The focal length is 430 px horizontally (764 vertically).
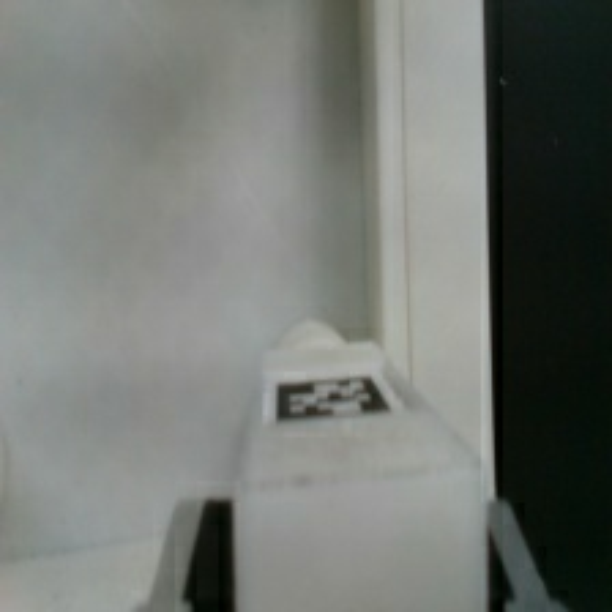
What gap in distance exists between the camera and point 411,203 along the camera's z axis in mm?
112

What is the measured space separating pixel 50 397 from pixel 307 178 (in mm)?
96

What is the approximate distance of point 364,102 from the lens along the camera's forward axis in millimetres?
134

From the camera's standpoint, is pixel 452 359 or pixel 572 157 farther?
pixel 572 157

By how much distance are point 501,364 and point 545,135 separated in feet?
0.140

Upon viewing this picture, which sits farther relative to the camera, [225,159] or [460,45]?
[225,159]

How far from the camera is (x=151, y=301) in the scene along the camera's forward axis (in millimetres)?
143

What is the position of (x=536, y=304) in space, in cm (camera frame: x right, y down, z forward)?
(7.2, 0.1, 13.8)

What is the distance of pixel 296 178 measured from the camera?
139 mm

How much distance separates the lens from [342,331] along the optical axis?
0.461ft

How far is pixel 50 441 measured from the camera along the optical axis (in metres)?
0.147

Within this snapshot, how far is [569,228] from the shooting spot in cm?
13.6

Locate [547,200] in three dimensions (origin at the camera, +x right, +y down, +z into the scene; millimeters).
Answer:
(75, -18, 136)

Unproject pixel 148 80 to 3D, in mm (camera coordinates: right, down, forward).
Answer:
(-52, -40, 140)

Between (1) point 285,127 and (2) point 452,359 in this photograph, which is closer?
(2) point 452,359

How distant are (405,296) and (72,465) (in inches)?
4.56

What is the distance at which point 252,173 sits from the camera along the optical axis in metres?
0.140

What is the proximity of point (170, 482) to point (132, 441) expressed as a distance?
0.015 metres

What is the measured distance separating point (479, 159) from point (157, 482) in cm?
11.5

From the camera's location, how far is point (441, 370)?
11.4 centimetres

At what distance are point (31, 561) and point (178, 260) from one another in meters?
0.078
